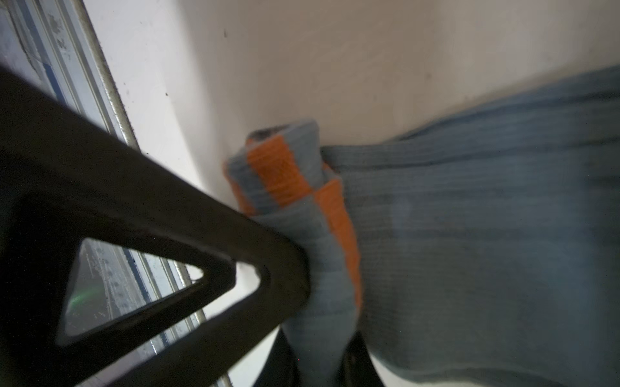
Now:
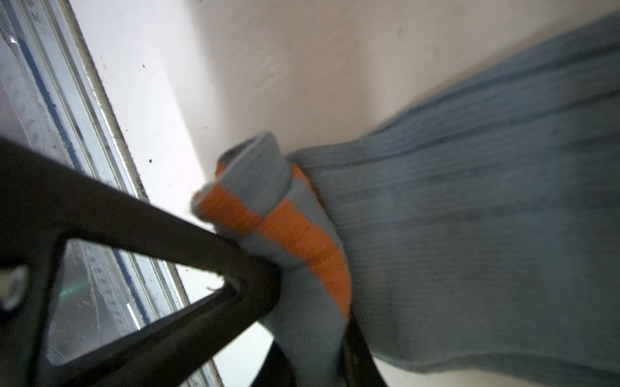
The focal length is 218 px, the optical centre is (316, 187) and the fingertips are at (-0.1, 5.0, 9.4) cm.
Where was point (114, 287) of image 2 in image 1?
[131, 302]
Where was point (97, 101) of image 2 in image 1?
[114, 112]
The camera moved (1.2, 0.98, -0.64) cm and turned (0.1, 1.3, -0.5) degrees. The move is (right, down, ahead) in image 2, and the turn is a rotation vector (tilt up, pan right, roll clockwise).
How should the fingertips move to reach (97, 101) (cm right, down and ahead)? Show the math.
Same point in image 1: (114, 112)
Lens distortion: small
Without the rotation = (114, 112) rotated by (-0.1, -1.3, 0.5) degrees = (105, 109)
Disparity in x = 105 - 97 = 8 px, too small to triangulate
Depth ≈ 14.3 cm
Right of the camera ≈ -14.5 cm
Down from the camera ≈ -5.4 cm
Offset = (right, down, depth) - fingertips = (-14.5, -5.4, 14.3) - (-0.1, 5.0, 9.4) = (-14.4, -10.4, 4.9) cm
If I closed now, would that point be between the fingertips? no
